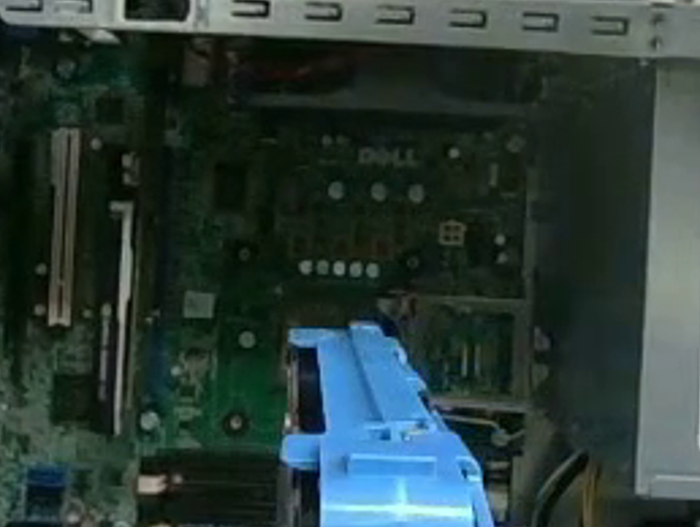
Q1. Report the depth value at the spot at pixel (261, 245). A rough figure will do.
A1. The depth is 479 mm.

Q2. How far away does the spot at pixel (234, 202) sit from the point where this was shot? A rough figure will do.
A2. Estimated at 477 mm.

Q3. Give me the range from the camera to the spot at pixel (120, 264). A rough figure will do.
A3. 406 mm, roughly.

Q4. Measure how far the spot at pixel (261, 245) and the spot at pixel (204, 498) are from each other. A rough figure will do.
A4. About 112 mm apart.

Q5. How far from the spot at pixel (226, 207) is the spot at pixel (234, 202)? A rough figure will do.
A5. Around 4 mm.

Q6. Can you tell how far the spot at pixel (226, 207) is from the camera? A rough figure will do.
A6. The spot at pixel (226, 207) sits about 477 mm away.

